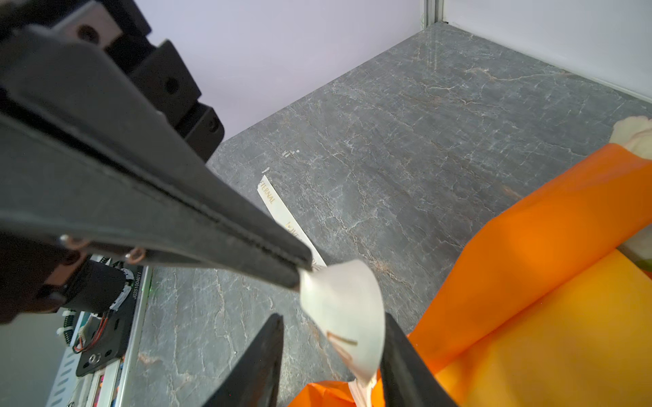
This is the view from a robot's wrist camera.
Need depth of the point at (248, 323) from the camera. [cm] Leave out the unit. 28.0
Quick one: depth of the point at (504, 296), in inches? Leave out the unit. 5.6
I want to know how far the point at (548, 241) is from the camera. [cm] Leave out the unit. 14.4
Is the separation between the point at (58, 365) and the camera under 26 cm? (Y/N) N
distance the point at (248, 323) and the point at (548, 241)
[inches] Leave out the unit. 11.8
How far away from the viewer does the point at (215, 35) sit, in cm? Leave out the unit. 44.8
